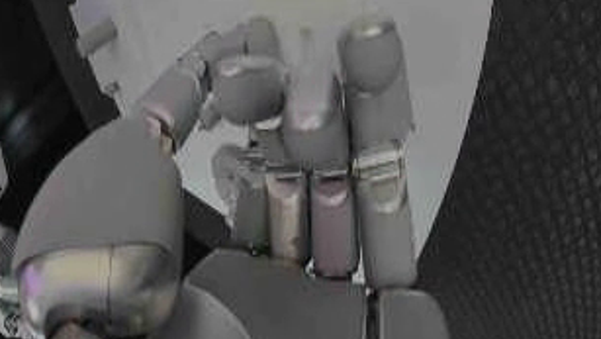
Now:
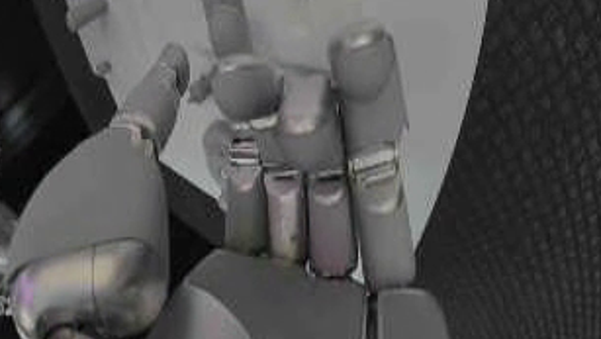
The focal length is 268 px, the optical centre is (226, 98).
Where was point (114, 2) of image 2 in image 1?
[124, 31]
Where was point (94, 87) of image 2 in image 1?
[103, 106]
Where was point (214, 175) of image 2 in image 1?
[222, 196]
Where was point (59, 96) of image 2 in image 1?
[64, 108]
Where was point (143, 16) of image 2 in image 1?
[153, 45]
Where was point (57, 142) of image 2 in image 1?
[62, 152]
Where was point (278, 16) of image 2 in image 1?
[288, 58]
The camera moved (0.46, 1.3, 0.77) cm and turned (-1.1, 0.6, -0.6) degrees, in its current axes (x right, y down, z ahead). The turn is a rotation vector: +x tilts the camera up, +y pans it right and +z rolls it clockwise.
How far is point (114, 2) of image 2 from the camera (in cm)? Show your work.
In image 1: (124, 31)
Lens distortion: too large to triangulate
Depth ≈ 21.2 cm
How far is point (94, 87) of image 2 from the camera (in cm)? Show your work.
In image 1: (103, 106)
Lens distortion: too large to triangulate
Depth ≈ 44.9 cm
